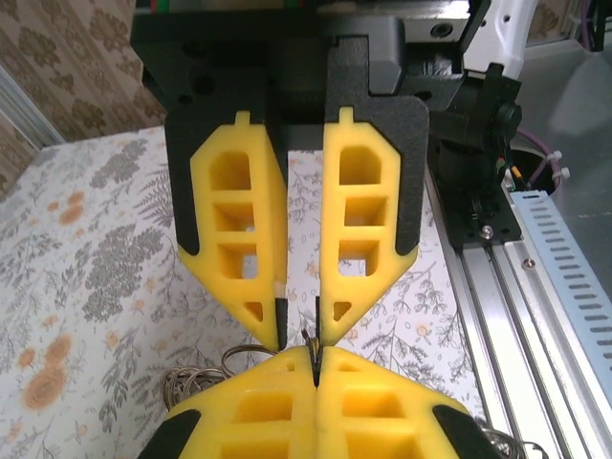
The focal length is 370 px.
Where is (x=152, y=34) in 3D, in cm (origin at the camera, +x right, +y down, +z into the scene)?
(-4.0, -5.0, 9.5)

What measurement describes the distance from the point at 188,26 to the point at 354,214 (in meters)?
0.066

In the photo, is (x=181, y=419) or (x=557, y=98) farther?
(x=557, y=98)

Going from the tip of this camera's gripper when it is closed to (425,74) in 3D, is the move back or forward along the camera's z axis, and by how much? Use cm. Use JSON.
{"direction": "forward", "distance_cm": 2.2}

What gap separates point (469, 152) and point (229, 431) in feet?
1.282

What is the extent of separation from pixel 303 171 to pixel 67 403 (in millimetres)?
385

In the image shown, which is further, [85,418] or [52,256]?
[52,256]

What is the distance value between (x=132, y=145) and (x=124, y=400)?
0.469 m

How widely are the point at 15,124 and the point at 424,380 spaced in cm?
86.6

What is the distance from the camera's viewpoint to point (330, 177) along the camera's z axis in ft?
0.310

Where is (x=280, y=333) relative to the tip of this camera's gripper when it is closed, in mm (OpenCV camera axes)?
(-10, -5, 12)

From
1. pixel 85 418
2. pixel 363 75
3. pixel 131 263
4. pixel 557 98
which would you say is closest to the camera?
pixel 363 75

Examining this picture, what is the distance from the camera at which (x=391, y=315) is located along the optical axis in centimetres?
36.4

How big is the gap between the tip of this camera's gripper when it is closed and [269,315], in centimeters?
1.8

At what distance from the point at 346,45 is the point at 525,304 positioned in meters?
0.337

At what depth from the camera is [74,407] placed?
369 mm

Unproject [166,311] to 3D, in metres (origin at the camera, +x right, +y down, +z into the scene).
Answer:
(-0.162, 0.092, 0.423)

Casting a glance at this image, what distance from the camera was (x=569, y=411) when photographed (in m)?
0.284

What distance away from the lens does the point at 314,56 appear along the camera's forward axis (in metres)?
0.100

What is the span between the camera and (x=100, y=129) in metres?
0.782

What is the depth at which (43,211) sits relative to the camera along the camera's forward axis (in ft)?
1.970

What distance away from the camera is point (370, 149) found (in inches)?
3.70

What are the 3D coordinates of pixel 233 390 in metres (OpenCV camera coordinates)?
(-0.014, 0.031, 0.071)

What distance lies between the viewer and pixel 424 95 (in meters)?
0.125

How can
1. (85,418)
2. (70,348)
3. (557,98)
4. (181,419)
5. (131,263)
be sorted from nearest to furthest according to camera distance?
(181,419) < (85,418) < (70,348) < (131,263) < (557,98)

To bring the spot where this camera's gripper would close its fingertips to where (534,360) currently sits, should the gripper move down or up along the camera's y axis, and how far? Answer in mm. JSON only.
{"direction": "down", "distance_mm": 76}

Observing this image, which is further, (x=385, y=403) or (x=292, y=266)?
(x=292, y=266)
